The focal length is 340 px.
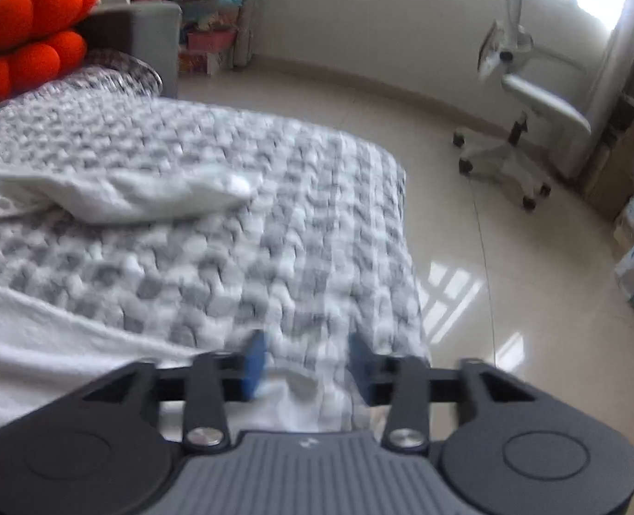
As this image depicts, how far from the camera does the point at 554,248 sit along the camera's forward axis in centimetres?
109.5

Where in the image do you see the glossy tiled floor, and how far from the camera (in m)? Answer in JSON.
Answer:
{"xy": [511, 272], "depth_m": 0.938}

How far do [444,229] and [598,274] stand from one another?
77.1 centimetres

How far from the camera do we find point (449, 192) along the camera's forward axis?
1.21m

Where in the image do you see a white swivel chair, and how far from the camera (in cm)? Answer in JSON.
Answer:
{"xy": [520, 120], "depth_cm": 123.8}

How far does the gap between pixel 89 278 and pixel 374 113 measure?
1.70 m

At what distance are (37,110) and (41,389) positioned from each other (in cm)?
43.9

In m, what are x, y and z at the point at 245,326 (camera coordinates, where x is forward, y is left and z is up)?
(0.191, 0.041, -0.039)

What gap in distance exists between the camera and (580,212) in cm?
142.3

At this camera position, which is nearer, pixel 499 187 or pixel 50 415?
pixel 50 415

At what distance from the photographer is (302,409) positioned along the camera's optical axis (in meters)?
0.16

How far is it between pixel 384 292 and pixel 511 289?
83.5 centimetres

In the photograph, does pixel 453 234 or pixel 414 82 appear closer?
pixel 453 234

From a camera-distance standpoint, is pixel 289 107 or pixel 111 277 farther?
pixel 289 107

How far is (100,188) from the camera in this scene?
0.22 m

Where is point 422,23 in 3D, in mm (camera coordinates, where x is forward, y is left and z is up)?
(1551, -615, 1325)

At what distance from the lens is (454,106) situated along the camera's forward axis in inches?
71.99

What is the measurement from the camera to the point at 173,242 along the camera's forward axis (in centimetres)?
22.6

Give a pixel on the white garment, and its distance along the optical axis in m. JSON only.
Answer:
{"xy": [26, 347], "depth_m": 0.143}

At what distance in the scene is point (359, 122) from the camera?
1.53m
